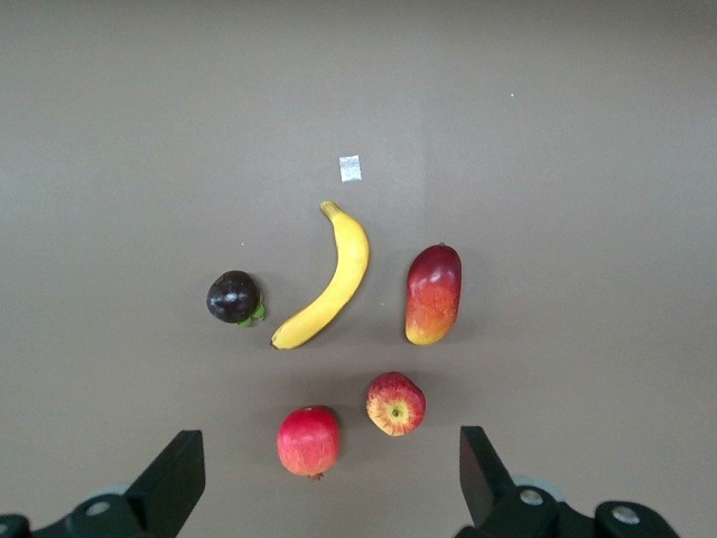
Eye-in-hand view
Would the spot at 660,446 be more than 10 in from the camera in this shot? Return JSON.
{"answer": true}
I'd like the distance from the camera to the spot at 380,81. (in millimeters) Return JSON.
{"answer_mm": 523}
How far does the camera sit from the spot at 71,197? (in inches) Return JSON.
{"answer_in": 21.2}
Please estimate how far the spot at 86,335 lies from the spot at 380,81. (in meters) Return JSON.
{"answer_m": 0.492}
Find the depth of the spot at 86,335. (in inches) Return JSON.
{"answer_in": 21.9}
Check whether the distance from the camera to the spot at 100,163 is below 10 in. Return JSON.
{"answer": false}
